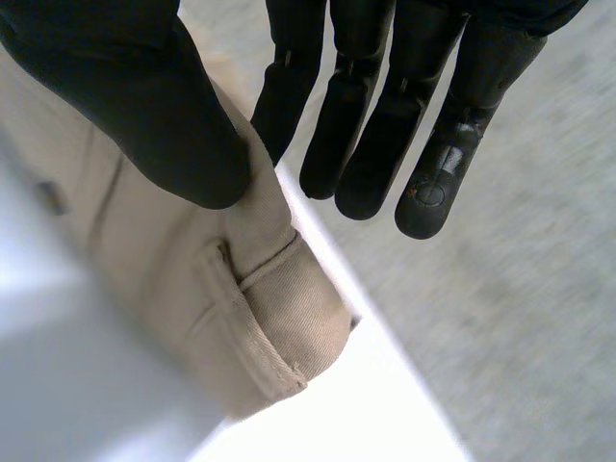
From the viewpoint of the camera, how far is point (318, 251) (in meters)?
0.530

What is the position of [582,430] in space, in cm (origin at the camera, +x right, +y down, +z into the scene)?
(35.3, 25.8, 47.7)

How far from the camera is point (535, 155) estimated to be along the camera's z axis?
1.603 ft

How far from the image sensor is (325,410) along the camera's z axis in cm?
31.0

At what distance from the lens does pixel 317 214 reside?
1.986 feet

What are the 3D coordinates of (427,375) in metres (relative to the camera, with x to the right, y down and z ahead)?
(0.179, 0.215, 0.548)

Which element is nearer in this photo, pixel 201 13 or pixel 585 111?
pixel 585 111

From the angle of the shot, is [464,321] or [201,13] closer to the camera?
[464,321]

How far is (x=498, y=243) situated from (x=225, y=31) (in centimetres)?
56.3

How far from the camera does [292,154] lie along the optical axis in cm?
62.1

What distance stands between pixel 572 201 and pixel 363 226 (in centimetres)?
27.2

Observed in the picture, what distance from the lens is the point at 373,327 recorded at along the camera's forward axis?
52.6cm

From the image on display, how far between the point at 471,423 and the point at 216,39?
737 mm

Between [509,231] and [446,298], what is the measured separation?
0.410 feet

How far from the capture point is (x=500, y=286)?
20.01 inches

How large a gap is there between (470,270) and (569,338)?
0.470 feet

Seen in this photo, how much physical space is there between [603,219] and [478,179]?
151 millimetres

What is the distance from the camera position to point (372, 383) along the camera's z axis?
1.361 ft

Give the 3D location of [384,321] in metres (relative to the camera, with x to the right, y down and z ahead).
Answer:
(0.120, 0.141, 0.569)

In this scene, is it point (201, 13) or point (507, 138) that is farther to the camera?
point (201, 13)

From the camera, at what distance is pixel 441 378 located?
1.775ft
